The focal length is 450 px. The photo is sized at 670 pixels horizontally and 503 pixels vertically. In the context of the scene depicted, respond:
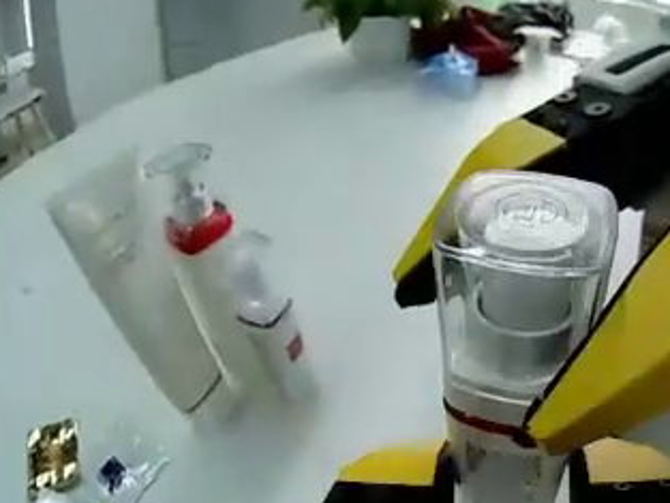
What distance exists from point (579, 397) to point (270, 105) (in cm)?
84.1

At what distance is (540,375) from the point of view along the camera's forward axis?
0.222 feet

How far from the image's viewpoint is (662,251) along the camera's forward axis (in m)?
0.06

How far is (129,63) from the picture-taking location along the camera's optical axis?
2450 mm

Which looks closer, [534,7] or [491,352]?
[491,352]

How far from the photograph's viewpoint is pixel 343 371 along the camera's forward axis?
31.8cm

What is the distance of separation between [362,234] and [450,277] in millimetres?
379

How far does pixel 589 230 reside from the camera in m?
0.06

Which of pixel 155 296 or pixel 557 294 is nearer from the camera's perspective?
pixel 557 294

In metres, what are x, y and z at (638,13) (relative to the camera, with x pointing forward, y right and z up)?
(1.425, 1.211, 1.056)

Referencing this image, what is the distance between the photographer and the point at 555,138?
8.8 centimetres

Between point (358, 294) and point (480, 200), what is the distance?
1.023ft

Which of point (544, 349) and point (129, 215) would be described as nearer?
point (544, 349)

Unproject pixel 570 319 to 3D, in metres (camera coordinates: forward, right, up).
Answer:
(0.063, 0.036, -0.011)

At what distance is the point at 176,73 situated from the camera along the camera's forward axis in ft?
10.39

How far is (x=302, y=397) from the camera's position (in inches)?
11.37

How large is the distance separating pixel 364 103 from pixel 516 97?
11.09 inches
